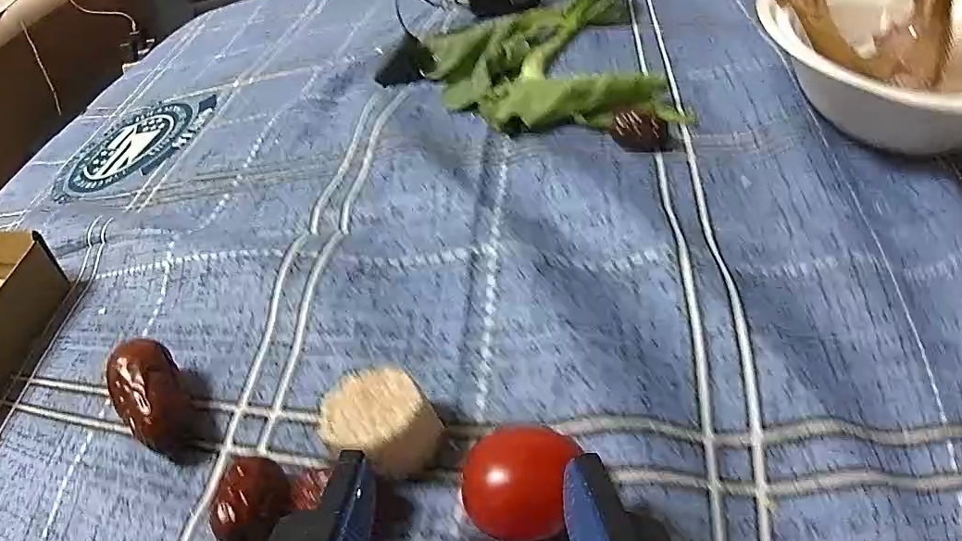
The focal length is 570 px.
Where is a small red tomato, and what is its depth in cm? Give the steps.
Pixel: (515, 467)
Edges: (502, 540), (529, 426)
Size in pixels = √((529 - 502)² + (540 - 426)²) = 117 px
Physical size ≈ 2.9 cm
Depth = focal length × physical size / size in pixels = 570 × 2.9 / 117 = 14.1 cm
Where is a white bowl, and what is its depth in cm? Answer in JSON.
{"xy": [885, 116], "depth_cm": 18.5}
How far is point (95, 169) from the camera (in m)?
0.368
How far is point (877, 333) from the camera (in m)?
0.152
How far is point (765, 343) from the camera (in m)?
0.158
